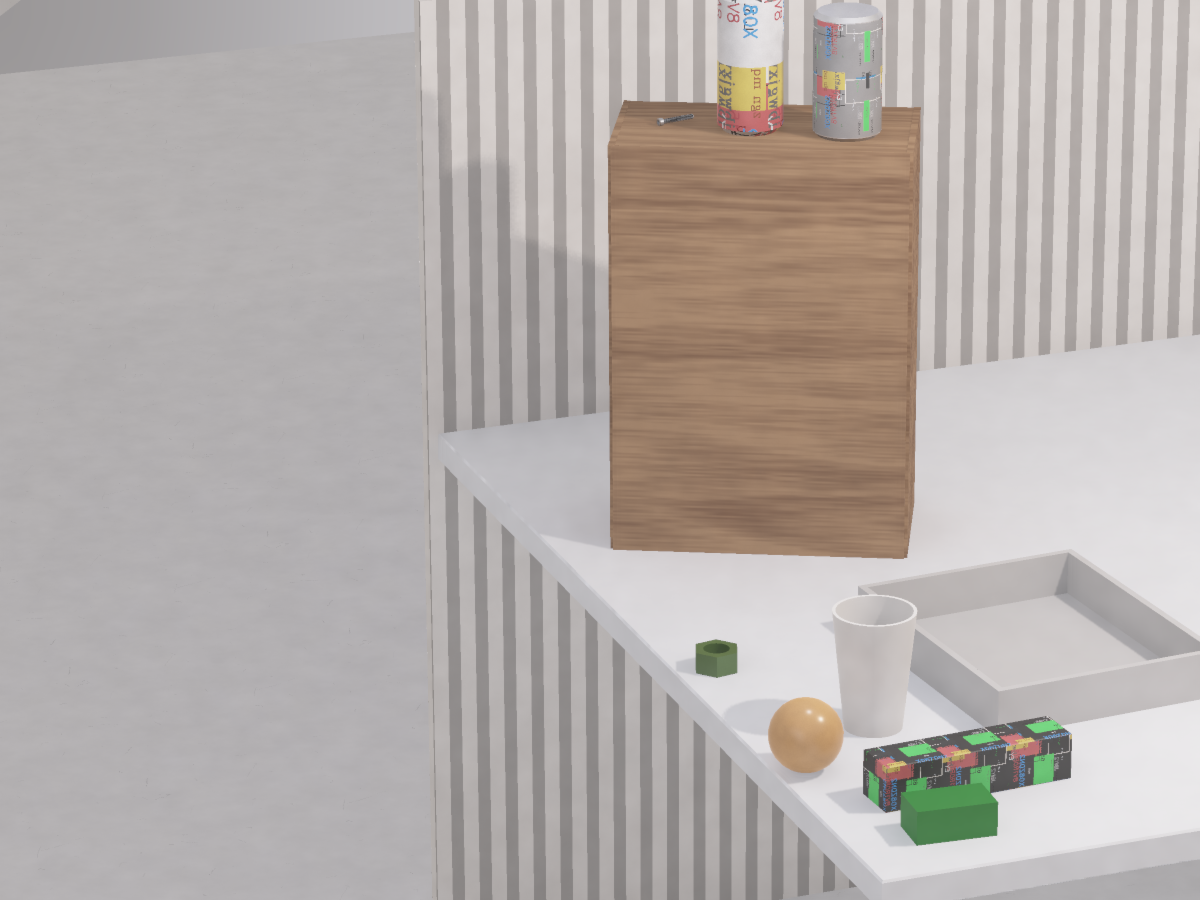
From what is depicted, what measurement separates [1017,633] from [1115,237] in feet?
2.826

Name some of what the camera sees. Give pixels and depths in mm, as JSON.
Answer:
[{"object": "ball", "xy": [805, 735], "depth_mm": 4297}, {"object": "tray", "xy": [1045, 641], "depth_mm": 4608}]

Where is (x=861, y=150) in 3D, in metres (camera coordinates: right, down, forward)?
(0.248, -0.284, 4.686)

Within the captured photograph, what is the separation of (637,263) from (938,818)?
2.563 feet

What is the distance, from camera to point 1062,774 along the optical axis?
14.156ft

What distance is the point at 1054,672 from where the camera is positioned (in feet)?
14.886

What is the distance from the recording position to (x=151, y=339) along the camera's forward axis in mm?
7322

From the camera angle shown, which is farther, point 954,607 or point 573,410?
point 573,410

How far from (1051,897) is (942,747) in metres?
1.256

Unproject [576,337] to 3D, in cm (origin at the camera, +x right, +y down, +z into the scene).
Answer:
(-2.5, -11.8, 518.1)

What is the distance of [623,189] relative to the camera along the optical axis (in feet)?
15.473

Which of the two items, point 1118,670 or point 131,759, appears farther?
point 131,759

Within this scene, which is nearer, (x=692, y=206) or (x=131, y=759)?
(x=692, y=206)

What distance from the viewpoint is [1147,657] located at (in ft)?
14.992

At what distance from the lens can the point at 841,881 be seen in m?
5.515

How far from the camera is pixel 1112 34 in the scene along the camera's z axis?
5.286m

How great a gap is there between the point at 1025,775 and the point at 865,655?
0.603 ft

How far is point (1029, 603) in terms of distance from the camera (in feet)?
15.410
